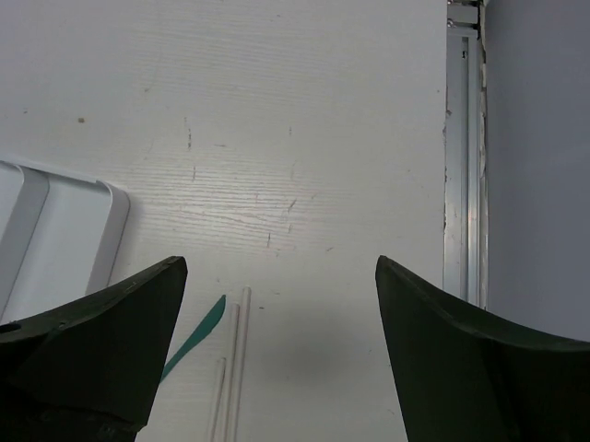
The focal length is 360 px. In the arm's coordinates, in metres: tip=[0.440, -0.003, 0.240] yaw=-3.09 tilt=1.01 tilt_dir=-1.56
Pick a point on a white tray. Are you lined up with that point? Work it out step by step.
White tray: pixel (62, 218)
Spot straight below the gripper: (274, 269)
Offset right in the image ~ -0.214 m
Offset up in the image ~ 0.047 m
Image right, in the arm's axes = (cos(yaw), sin(yaw)) = (cos(-3.09), sin(-3.09)) = (-0.999, -0.052)
Image up, in the arm's axes = (-sin(yaw), cos(yaw)) = (0.052, -0.999)
Move = offset right * image right + offset up * image up = -0.214 * (-0.999, -0.052) + 0.047 * (0.052, -0.999) = (0.216, -0.036) m
Goal = tip + move = (0.440, -0.003) + (0.216, -0.036) = (0.656, -0.039) m
Distance to move = sqrt(0.216**2 + (-0.036)**2) = 0.219 m
Lined up (within 0.02 m)? 0.219 >= 0.02, so no
